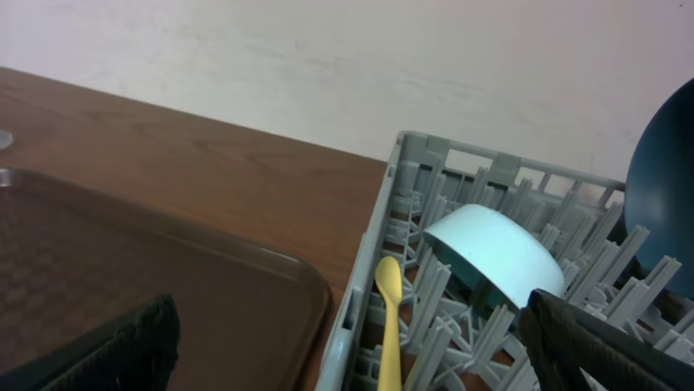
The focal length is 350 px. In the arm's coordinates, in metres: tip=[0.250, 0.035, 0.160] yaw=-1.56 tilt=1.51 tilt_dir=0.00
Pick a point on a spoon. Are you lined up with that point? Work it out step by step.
Spoon: pixel (392, 315)
Where the gripper would land if it went straight down: below the image
Offset right in the image ~ 0.058 m
Offset up in the image ~ 0.137 m
Image right, in the arm's axes = (cos(yaw), sin(yaw)) = (cos(-1.56), sin(-1.56)) = (0.011, -1.000)
Image up, in the arm's axes = (-sin(yaw), cos(yaw)) = (1.000, 0.011)
Move = offset right * image right + offset up * image up = 0.058 * (0.011, -1.000) + 0.137 * (1.000, 0.011) = (0.138, -0.056) m
Target = tip + move = (0.250, 0.035) + (0.138, -0.056) = (0.388, -0.021) m
Distance to move = sqrt(0.138**2 + (-0.056)**2) = 0.149 m
Lined up (within 0.02 m)? 0.149 >= 0.02, so no
